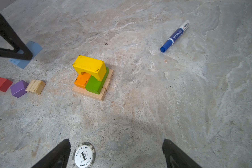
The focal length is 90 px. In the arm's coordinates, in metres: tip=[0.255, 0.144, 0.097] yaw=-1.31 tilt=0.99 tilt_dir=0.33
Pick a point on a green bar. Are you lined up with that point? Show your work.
Green bar: pixel (95, 84)
Where the gripper would land, going straight down: (119, 146)
Offset right in the image: about -0.047 m
Offset up in the image: about 0.107 m
Image right, in the arm's axes = (cos(yaw), sin(yaw)) = (cos(-1.31), sin(-1.31)) = (0.258, -0.966)
Image up, in the arm's axes = (-sin(yaw), cos(yaw)) = (0.966, 0.258)
Move = offset right * image right + offset up * image up = -0.047 * (0.258, -0.966) + 0.107 * (0.966, 0.258) = (0.091, 0.073) m
Target = tip + move = (0.255, 0.144) + (0.091, 0.073) = (0.346, 0.217) m
Length of the move = sqrt(0.091^2 + 0.073^2) = 0.117 m
Lined up (within 0.02 m)? 0.117 >= 0.02, so no
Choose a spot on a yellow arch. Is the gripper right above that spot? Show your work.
Yellow arch: pixel (90, 65)
Where the gripper would land, going straight down: (119, 146)
Offset right in the image: about -0.050 m
Offset up in the image: about 0.126 m
Image right, in the arm's axes = (cos(yaw), sin(yaw)) = (cos(-1.31), sin(-1.31)) = (0.258, -0.966)
Image up, in the arm's axes = (-sin(yaw), cos(yaw)) = (0.966, 0.258)
Move = offset right * image right + offset up * image up = -0.050 * (0.258, -0.966) + 0.126 * (0.966, 0.258) = (0.109, 0.081) m
Target = tip + move = (0.255, 0.144) + (0.109, 0.081) = (0.364, 0.225) m
Length of the move = sqrt(0.109^2 + 0.081^2) = 0.136 m
Lined up (within 0.02 m)? 0.136 >= 0.02, so no
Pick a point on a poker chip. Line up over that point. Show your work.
Poker chip: pixel (84, 155)
Where the gripper would land, going straight down: (119, 146)
Offset right in the image: about -0.061 m
Offset up in the image: about -0.013 m
Image right, in the arm's axes = (cos(yaw), sin(yaw)) = (cos(-1.31), sin(-1.31)) = (0.258, -0.966)
Image up, in the arm's axes = (-sin(yaw), cos(yaw)) = (0.966, 0.258)
Move = offset right * image right + offset up * image up = -0.061 * (0.258, -0.966) + (-0.013) * (0.966, 0.258) = (-0.028, 0.056) m
Target = tip + move = (0.255, 0.144) + (-0.028, 0.056) = (0.227, 0.200) m
Length of the move = sqrt((-0.028)^2 + 0.056^2) = 0.063 m
Already lined up (within 0.02 m)? 0.063 >= 0.02, so no
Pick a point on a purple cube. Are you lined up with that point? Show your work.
Purple cube: pixel (18, 88)
Where the gripper would land, going straight down: (119, 146)
Offset right in the image: about -0.242 m
Offset up in the image: about 0.118 m
Image right, in the arm's axes = (cos(yaw), sin(yaw)) = (cos(-1.31), sin(-1.31)) = (0.258, -0.966)
Image up, in the arm's axes = (-sin(yaw), cos(yaw)) = (0.966, 0.258)
Move = offset right * image right + offset up * image up = -0.242 * (0.258, -0.966) + 0.118 * (0.966, 0.258) = (0.052, 0.264) m
Target = tip + move = (0.255, 0.144) + (0.052, 0.264) = (0.307, 0.408) m
Length of the move = sqrt(0.052^2 + 0.264^2) = 0.269 m
Lined up (within 0.02 m)? 0.269 >= 0.02, so no
